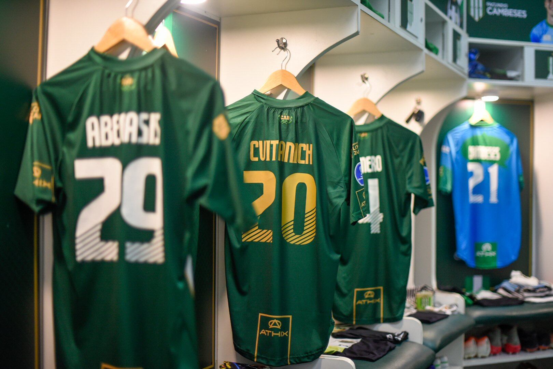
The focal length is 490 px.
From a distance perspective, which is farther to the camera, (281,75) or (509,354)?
(509,354)

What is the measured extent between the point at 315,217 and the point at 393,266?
3.33 feet

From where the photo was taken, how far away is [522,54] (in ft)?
13.0

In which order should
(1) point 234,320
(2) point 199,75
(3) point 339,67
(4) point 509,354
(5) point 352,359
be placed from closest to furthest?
(2) point 199,75, (1) point 234,320, (5) point 352,359, (3) point 339,67, (4) point 509,354

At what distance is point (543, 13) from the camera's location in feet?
14.3

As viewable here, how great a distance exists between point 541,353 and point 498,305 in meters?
0.75

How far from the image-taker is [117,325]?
1.25 meters

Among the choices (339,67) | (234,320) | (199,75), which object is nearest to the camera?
(199,75)

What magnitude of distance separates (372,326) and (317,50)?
1.56 metres

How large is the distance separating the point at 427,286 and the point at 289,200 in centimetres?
221

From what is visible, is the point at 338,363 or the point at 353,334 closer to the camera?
the point at 338,363

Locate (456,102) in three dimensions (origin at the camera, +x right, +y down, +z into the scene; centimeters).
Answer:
(157, -72, 426)

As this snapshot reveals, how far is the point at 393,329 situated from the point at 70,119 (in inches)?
82.2

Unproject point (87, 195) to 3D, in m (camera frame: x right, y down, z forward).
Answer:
(-0.50, 0.03, 1.29)

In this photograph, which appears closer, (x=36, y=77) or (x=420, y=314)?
(x=36, y=77)

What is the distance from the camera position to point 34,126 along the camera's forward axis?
1.30 metres

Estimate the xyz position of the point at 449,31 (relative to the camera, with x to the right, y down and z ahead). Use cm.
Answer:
(118, -104, 332)

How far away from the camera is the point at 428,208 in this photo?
3.84 m

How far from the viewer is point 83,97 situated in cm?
132

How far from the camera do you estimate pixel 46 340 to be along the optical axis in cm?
145

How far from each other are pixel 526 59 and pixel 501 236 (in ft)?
4.79

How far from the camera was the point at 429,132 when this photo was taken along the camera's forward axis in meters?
3.96

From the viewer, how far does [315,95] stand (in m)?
2.88
